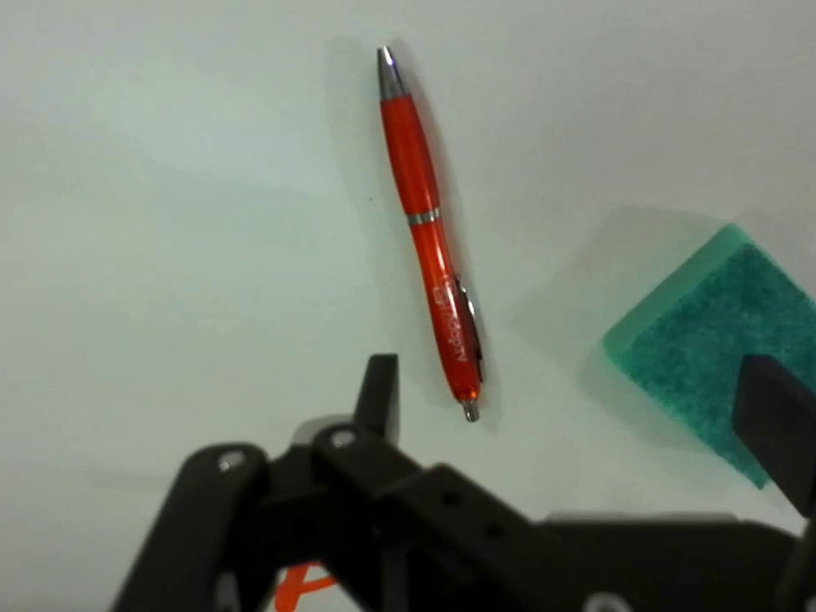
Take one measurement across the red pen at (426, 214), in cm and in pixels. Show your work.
Real span ≈ 14.1 cm
Edges: (383, 47), (478, 416)
Span in pixels = √((478 − 383)² + (416 − 47)²) = 381 px
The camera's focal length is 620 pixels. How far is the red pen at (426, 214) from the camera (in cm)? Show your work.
Distance from the camera = focal length × real span / span in pixels = 620 × 14.1 / 381 = 22.9 cm
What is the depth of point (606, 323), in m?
0.236
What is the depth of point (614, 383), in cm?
24.7
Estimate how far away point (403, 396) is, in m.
0.259
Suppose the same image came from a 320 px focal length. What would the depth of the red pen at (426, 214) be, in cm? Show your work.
Distance from the camera = focal length × real span / span in pixels = 320 × 14.1 / 381 = 11.8 cm
